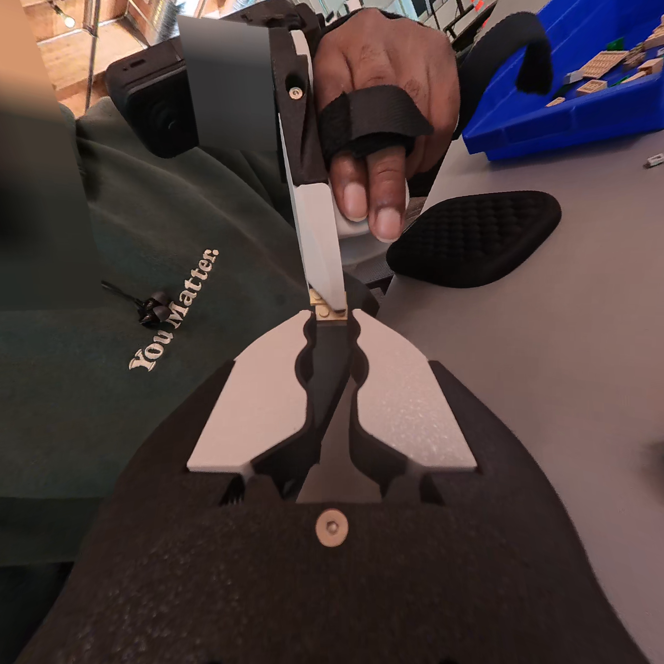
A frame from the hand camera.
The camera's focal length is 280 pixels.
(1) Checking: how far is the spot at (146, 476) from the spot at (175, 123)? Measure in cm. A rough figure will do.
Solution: Approximately 19 centimeters
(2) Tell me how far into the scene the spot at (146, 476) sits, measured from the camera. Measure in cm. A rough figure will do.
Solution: Approximately 6 centimeters
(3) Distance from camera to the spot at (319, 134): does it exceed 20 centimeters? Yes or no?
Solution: No
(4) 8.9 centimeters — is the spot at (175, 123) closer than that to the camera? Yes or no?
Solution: No
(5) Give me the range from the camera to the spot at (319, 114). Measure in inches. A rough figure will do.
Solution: Approximately 5 inches
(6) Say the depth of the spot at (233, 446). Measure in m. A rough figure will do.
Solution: Approximately 0.07 meters
